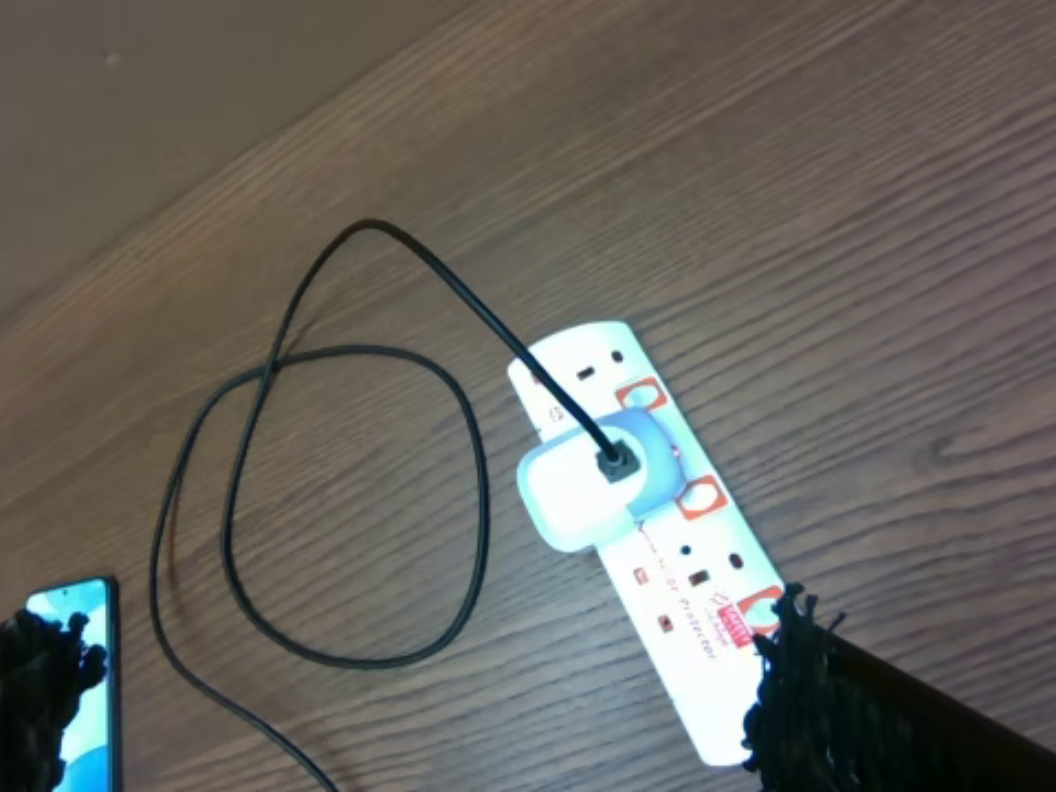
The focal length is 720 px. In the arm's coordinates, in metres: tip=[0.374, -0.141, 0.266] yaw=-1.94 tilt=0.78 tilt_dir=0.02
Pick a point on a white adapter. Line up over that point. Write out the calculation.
White adapter: pixel (658, 518)
Going straight down, the gripper lands at: (627, 618)
Offset right in the picture ≈ 0.017 m
Offset up in the picture ≈ 0.044 m
Picture right, in the arm's axes = (cos(yaw), sin(yaw)) = (cos(-1.94), sin(-1.94)) = (-0.361, -0.933)
Picture up, in the arm's axes = (-sin(yaw), cos(yaw)) = (0.933, -0.361)
Move = offset right × picture right + offset up × picture up = 0.017 × (-0.361, -0.933) + 0.044 × (0.933, -0.361) = (0.035, -0.032) m
Goal = tip + move = (0.374, -0.141) + (0.035, -0.032) = (0.409, -0.173) m
Distance to move = √(0.035² + (-0.032)²) = 0.047 m
Lined up already (within 0.02 m)? 0.047 ≥ 0.02, so no
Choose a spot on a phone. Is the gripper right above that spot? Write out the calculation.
Phone: pixel (86, 595)
Going straight down, the gripper lands at: (627, 618)
Offset right in the picture ≈ -0.344 m
Offset up in the picture ≈ 0.008 m
Picture right, in the arm's axes = (cos(yaw), sin(yaw)) = (cos(-1.94), sin(-1.94)) = (-0.361, -0.933)
Picture up, in the arm's axes = (-sin(yaw), cos(yaw)) = (0.933, -0.361)
Move = offset right × picture right + offset up × picture up = -0.344 × (-0.361, -0.933) + 0.008 × (0.933, -0.361) = (0.132, 0.318) m
Goal = tip + move = (0.374, -0.141) + (0.132, 0.318) = (0.506, 0.177) m
Distance to move = √(0.132² + 0.318²) = 0.344 m
Lined up (within 0.02 m)? 0.344 ≥ 0.02, so no
